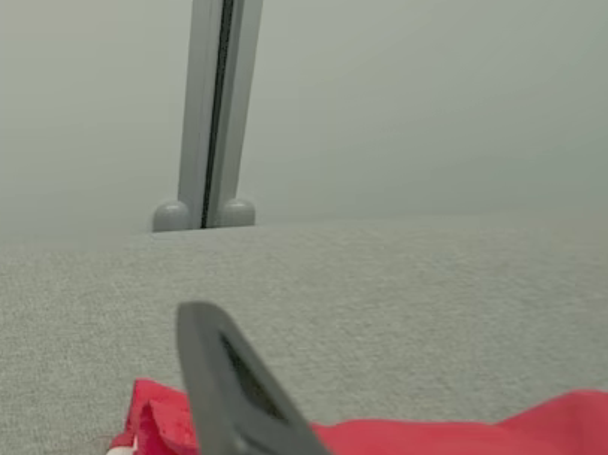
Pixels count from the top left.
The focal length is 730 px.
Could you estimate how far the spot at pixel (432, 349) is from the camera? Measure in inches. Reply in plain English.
The camera sees the spot at pixel (432, 349) at a depth of 14.8 in.

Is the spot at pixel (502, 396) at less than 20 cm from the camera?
no

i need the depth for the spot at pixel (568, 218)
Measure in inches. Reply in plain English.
The estimated depth of the spot at pixel (568, 218) from the camera is 22.7 in.

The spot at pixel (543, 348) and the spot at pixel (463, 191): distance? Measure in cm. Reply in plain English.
The spot at pixel (543, 348) and the spot at pixel (463, 191) are 57.5 cm apart.

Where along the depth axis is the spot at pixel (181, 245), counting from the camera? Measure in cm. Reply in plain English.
The camera sees the spot at pixel (181, 245) at a depth of 45.5 cm.

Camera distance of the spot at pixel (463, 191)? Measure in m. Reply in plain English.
The camera sees the spot at pixel (463, 191) at a depth of 0.953 m.

